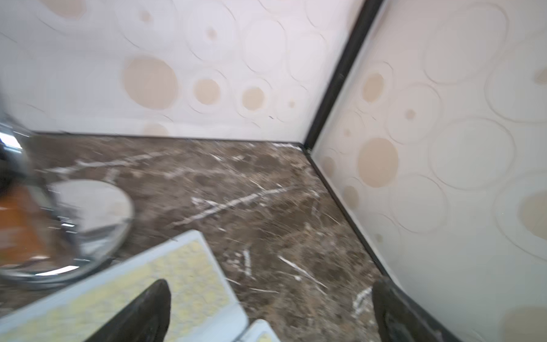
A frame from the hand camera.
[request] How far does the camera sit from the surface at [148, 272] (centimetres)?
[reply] Its depth is about 25.8 centimetres.
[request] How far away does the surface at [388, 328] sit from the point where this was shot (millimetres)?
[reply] Close to 81 millimetres.
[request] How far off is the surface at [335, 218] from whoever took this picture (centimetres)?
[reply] I'd say 43.1 centimetres.
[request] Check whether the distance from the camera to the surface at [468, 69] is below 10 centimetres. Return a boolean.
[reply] False
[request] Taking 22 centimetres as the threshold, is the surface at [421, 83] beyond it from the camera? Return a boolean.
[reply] True
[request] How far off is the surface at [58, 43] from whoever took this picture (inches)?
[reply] Its depth is about 13.3 inches.
